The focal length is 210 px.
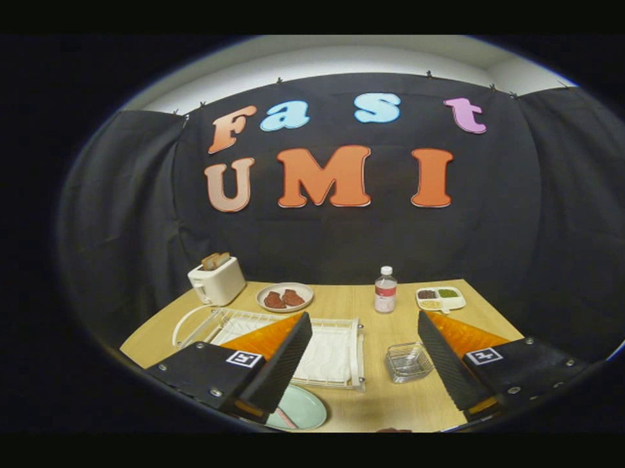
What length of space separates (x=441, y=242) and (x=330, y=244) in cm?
41.3

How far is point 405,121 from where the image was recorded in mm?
607

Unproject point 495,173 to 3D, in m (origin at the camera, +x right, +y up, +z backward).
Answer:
(0.684, 0.282, -0.541)

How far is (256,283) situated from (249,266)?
93 millimetres

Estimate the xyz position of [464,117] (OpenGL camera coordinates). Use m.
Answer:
(0.558, 0.546, -0.532)

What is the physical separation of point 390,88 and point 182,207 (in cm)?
112.0

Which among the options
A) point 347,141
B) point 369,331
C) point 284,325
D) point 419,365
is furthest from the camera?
point 347,141

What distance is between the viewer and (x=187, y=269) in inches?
36.84

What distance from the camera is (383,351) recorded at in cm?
43.0

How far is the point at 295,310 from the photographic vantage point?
0.666 meters

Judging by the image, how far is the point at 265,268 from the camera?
0.846 metres

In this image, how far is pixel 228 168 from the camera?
0.806m

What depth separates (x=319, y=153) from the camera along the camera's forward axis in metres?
0.703

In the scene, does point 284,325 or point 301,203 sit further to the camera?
point 301,203

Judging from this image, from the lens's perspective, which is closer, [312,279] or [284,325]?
[284,325]

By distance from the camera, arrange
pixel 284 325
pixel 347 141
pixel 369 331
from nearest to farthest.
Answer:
pixel 284 325 → pixel 369 331 → pixel 347 141

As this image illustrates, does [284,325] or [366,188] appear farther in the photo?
[366,188]

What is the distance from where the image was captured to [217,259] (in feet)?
2.512

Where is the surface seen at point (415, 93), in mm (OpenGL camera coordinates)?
(355, 646, -565)

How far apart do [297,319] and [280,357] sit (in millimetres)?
53

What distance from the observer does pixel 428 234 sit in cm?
67.0

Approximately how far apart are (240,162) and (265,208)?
259 mm

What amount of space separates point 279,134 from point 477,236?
89.7 cm
